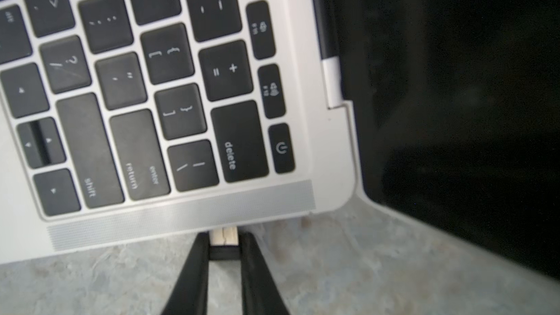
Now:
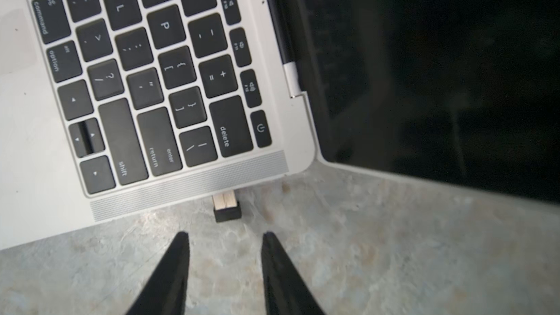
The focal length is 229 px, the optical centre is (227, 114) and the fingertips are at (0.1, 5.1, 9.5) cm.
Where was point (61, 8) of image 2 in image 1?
out of view
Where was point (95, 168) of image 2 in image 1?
[53, 183]
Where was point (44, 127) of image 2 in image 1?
out of view
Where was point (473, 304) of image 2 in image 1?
out of view
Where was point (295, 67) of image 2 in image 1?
[338, 65]
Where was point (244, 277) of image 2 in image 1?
out of view
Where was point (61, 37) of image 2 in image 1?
out of view
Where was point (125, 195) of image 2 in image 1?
[94, 222]
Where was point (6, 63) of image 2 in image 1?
out of view
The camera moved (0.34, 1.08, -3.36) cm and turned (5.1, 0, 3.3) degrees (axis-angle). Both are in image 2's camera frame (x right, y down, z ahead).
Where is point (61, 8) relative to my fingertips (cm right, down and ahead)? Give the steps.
Match in image 1: out of view, so can't triangulate
Depth ≈ 11.4 cm
Right of the camera ≈ -8.3 cm
Down from the camera ≈ -5.0 cm
Offset = (right, down, depth) − fingertips = (-8.3, -5.0, 11.4) − (0.1, 5.1, 9.5) = (-8.4, -10.1, 1.9) cm
Is that point where the fingertips would close? no
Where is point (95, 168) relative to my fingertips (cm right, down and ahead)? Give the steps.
Match in image 1: (53, 183)
Lens distortion: small
Corrected for the turn = (53, 183) rotated by (-5.1, 0, -3.3) degrees = (52, 216)
Parallax in y = 216 − 168 = 48 px
Pixels from centre = 216 − 114 = 102 px
Depth = (focal length × move down − pixels from centre × move ahead) / parallax = (229 × 1.08 − 102 × (-3.36)) / 48 = (247.32 − (-342.72)) / 48 = 590.04 / 48 = 12.3 cm
Right of the camera ≈ -7.1 cm
Down from the camera ≈ 2.7 cm
Offset = (right, down, depth) − fingertips = (-7.1, 2.7, 12.3) − (0.1, 5.1, 9.5) = (-7.2, -2.4, 2.8) cm
Is that point where the fingertips would close? no
